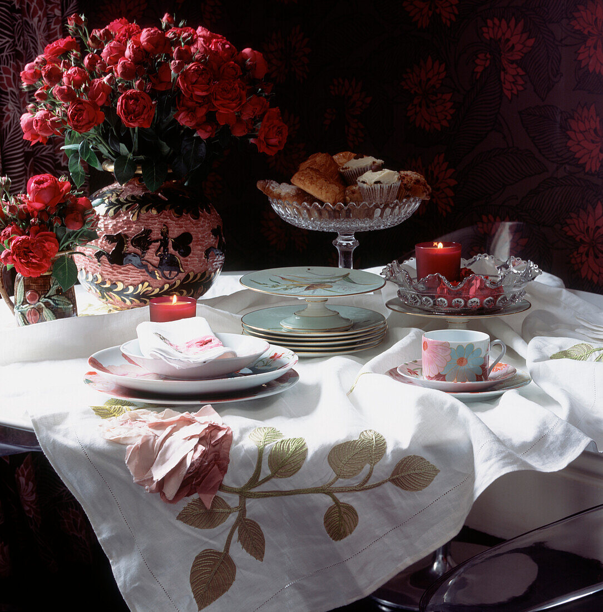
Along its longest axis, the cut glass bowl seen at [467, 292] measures 0.22 m.
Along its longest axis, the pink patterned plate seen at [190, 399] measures 0.25 m.
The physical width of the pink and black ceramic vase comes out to 0.23 m.
